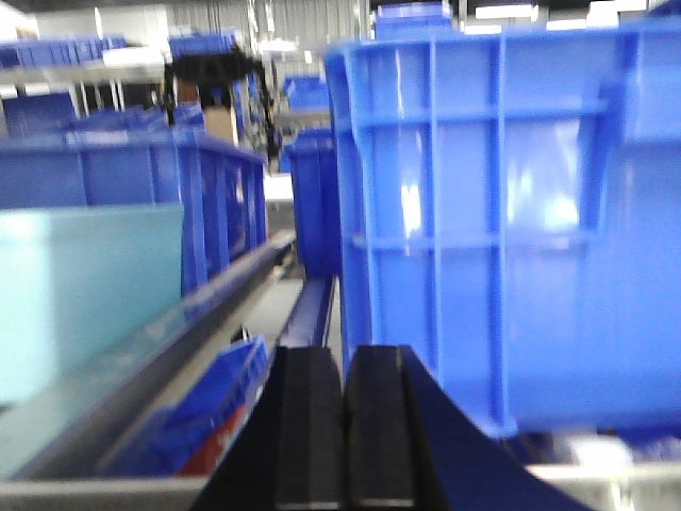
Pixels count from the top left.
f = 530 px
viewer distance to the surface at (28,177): 510 millimeters.
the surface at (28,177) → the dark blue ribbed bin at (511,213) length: 471 millimeters.
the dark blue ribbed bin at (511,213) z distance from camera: 225 millimeters.
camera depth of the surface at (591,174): 225 millimeters.
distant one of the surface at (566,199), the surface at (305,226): The surface at (305,226).
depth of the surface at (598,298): 238 millimeters.
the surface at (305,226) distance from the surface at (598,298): 445 millimeters.
